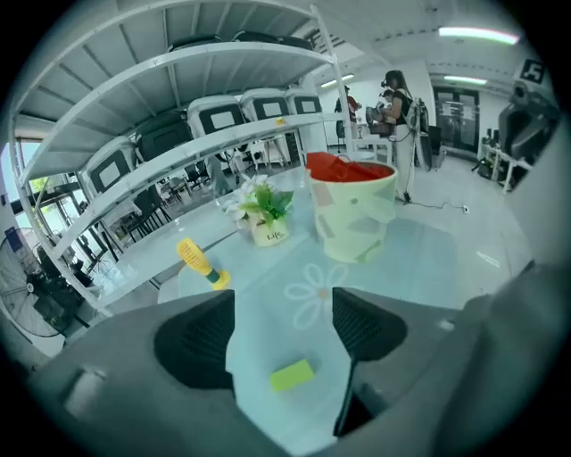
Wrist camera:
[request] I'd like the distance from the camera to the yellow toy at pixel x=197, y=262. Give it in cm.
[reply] 24.9 cm
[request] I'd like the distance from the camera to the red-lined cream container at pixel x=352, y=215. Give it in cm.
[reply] 21.3 cm
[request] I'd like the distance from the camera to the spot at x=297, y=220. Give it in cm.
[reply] 48.0 cm
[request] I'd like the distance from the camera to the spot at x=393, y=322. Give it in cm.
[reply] 3.7 cm
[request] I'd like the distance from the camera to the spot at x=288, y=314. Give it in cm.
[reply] 22.5 cm
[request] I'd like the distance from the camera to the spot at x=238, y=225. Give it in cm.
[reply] 32.8 cm
